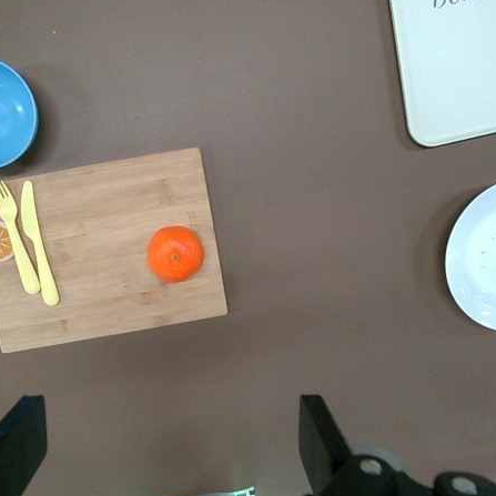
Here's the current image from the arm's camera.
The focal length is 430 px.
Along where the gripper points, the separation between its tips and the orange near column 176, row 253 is 37.9 cm.
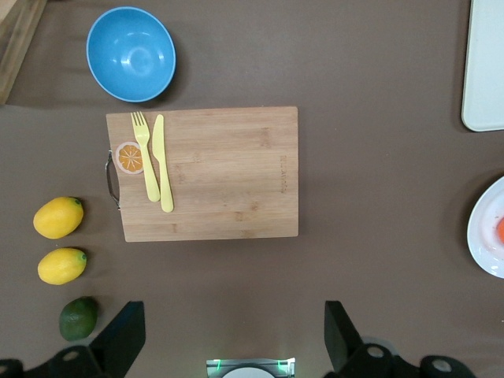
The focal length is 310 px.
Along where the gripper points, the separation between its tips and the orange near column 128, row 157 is 37.9 cm.
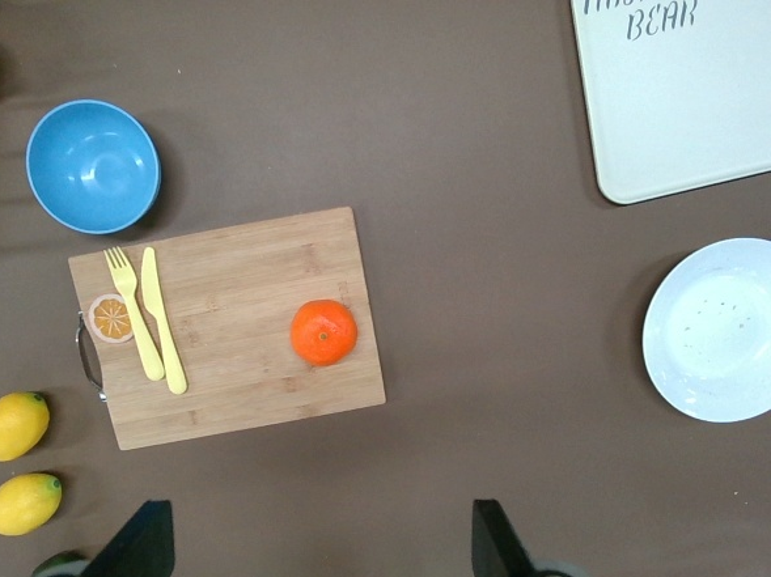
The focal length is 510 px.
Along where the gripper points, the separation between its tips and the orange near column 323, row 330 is 37.9 cm.
